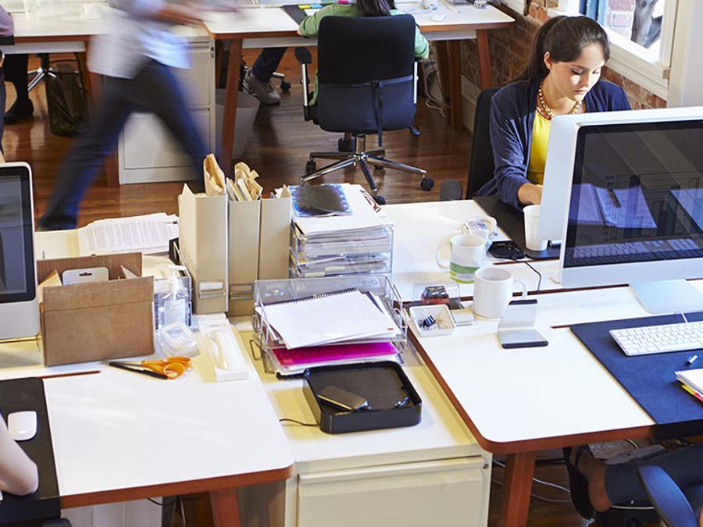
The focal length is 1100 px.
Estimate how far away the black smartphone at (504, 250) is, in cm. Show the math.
Edges: (487, 251), (527, 256)
Physical size parallel to the image plane ≈ 10.4 cm
Apparent size = √((527 - 487)² + (256 - 251)²) = 40 px
Distance from the camera = focal length × physical size / apparent size = 1100 × 10.4 / 40 = 286.0 cm
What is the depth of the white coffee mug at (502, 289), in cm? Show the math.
Edges: (473, 292), (527, 292)
Physical size parallel to the image plane ≈ 12.3 cm
Apparent size = 527 - 473 = 54 px
Distance from the camera = focal length × physical size / apparent size = 1100 × 12.3 / 54 = 250.6 cm
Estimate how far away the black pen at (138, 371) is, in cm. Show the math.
Edges: (108, 362), (168, 377)
Physical size parallel to the image plane ≈ 12.6 cm
Apparent size = √((168 - 108)² + (377 - 362)²) = 62 px
Distance from the camera = focal length × physical size / apparent size = 1100 × 12.6 / 62 = 223.5 cm
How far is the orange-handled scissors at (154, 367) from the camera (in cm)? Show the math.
Edges: (108, 365), (190, 359)
Physical size parallel to the image plane ≈ 16.8 cm
Apparent size = √((190 - 108)² + (365 - 359)²) = 82 px
Distance from the camera = focal length × physical size / apparent size = 1100 × 16.8 / 82 = 225.4 cm
